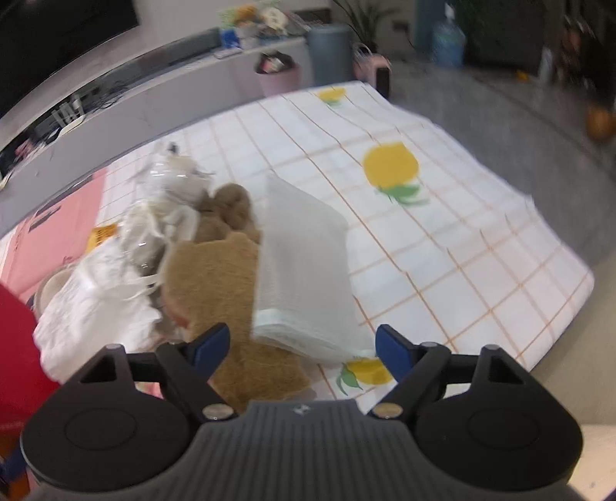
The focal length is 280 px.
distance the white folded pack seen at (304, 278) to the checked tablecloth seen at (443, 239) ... 15.3 cm
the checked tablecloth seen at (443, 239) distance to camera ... 25.4 cm
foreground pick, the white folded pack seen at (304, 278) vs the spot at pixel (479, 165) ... the white folded pack seen at (304, 278)
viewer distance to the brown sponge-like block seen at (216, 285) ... 17.6 cm
